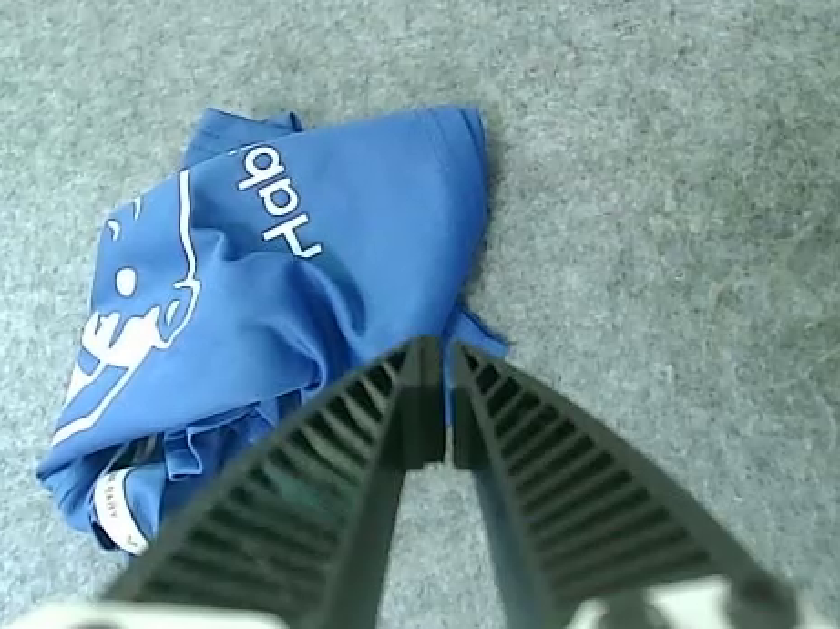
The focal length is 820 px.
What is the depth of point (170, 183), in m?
0.333
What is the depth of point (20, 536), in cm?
35.5
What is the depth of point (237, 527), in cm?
9.2
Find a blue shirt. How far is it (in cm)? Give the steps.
Pixel: (297, 248)
Endpoints: (68, 390), (485, 161)
Span in the image = sqrt((485 - 68)^2 + (390 - 161)^2) = 476 px
Actual span ≈ 19.6 cm
Distance from the camera = focal length * actual span / span in the image = 820 * 19.6 / 476 = 33.8 cm
